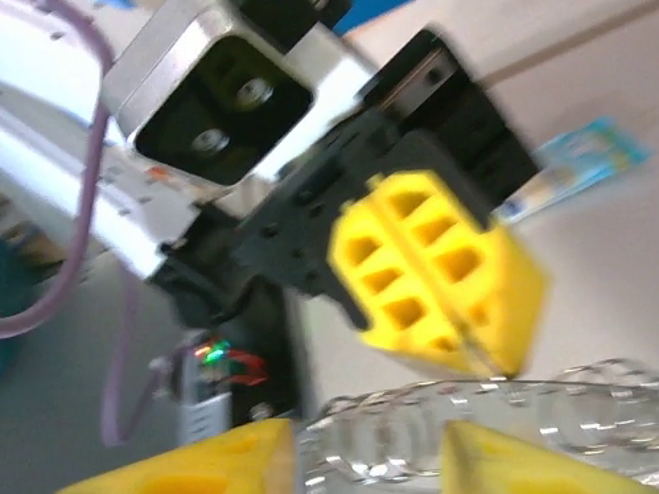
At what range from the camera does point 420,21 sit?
66.4 cm

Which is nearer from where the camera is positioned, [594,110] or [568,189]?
[568,189]

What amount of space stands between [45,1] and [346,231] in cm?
24.9

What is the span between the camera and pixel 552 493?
6.9 centimetres

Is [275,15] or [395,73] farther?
[395,73]

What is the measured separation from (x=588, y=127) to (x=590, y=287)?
0.672 ft

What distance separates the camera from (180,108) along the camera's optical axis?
12.9 cm

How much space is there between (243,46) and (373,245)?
65 mm

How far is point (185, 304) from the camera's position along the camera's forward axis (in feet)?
1.39

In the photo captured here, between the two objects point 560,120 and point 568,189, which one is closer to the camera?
point 568,189

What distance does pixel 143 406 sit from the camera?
510 millimetres

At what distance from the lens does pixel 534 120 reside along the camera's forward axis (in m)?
0.59

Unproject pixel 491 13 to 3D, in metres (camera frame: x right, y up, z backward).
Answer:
(0.214, 0.306, -0.673)

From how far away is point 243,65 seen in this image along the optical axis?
0.422ft

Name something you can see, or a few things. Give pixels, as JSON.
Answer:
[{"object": "chain", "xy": [535, 415]}]

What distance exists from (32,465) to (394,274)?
519 millimetres

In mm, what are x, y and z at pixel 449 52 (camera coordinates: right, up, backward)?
(39, 62, -165)

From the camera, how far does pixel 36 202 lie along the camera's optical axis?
1.962 ft
